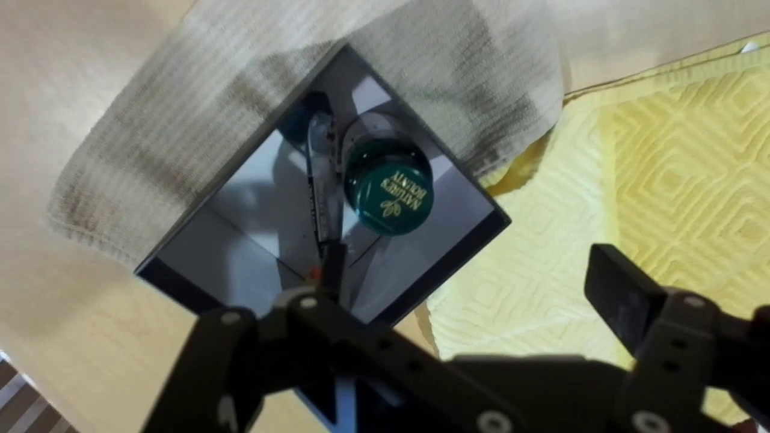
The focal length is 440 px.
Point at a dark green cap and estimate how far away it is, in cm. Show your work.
Position in the image: (391, 199)
Edges: (358, 181), (428, 215)
Apparent size = sqrt((428 - 358)^2 + (215 - 181)^2) = 78 px
Real size: about 3.9 cm
Depth = focal length * real size / apparent size = 440 * 3.9 / 78 = 22.0 cm
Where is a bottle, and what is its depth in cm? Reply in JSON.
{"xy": [386, 164], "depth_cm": 21.1}
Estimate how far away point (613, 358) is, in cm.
41.8
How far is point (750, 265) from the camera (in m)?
0.380
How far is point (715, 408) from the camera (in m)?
0.466
